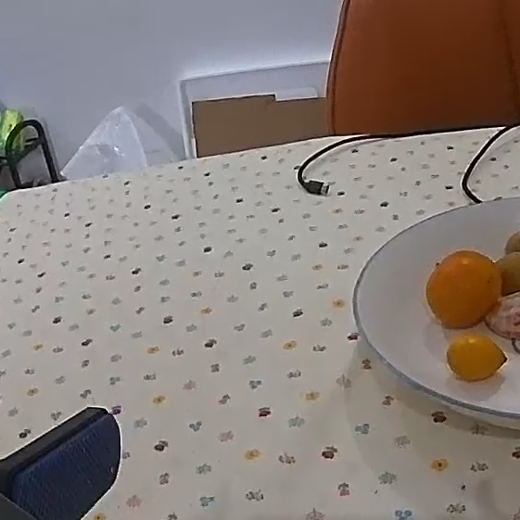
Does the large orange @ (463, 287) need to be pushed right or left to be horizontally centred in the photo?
left
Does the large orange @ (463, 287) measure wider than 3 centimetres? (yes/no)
Yes.
